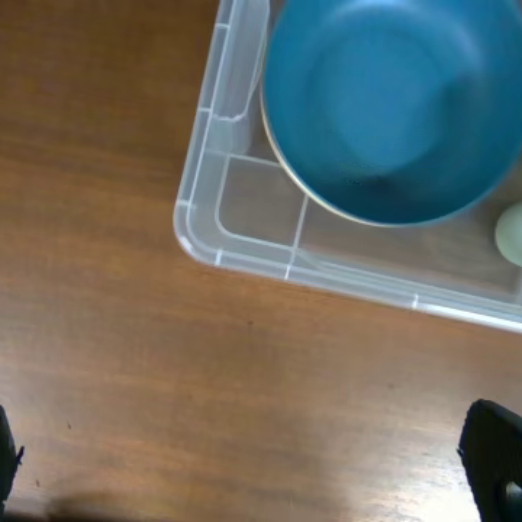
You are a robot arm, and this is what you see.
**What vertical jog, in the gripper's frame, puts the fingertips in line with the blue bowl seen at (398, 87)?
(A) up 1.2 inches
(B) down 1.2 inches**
(A)

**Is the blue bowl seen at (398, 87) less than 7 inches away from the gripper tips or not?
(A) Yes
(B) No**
(B)

